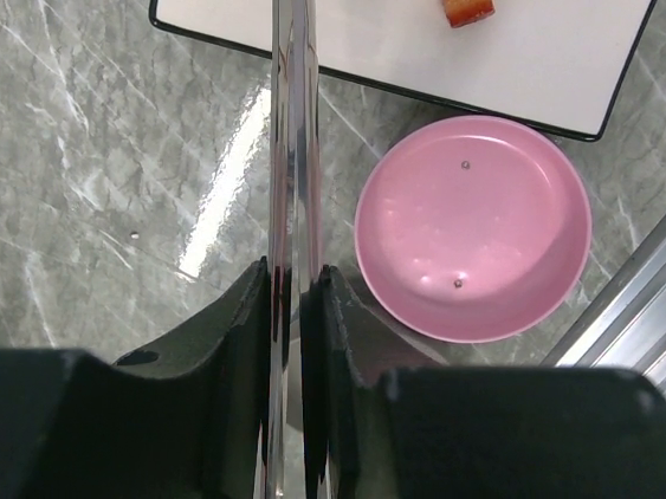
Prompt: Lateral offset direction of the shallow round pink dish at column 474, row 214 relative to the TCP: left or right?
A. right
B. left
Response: A.

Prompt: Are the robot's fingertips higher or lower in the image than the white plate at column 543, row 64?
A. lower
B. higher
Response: A.

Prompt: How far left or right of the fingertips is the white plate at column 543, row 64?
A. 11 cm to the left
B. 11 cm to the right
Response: B.

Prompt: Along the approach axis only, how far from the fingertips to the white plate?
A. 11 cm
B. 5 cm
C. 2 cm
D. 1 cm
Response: A.

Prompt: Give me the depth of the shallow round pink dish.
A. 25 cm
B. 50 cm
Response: A.

